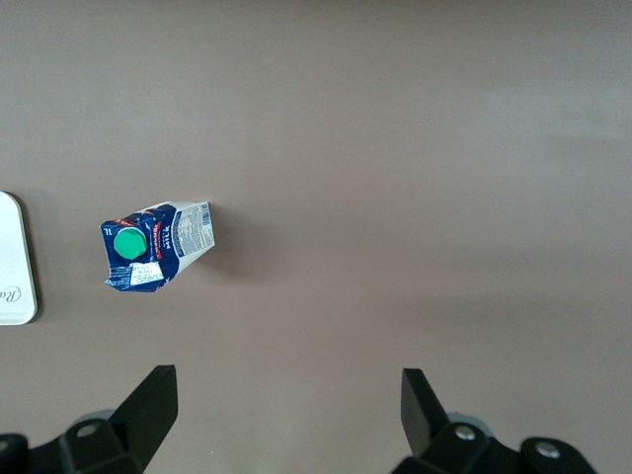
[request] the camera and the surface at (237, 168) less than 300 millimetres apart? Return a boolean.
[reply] false
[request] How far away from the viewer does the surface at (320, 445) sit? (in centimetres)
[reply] about 66.8 centimetres
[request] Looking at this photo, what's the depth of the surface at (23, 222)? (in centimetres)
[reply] about 60.2 centimetres
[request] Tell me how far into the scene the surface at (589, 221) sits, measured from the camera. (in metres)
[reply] about 0.583 metres
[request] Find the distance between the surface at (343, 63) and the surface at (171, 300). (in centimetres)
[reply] about 45.5 centimetres
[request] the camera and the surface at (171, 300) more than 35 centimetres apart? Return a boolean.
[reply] true
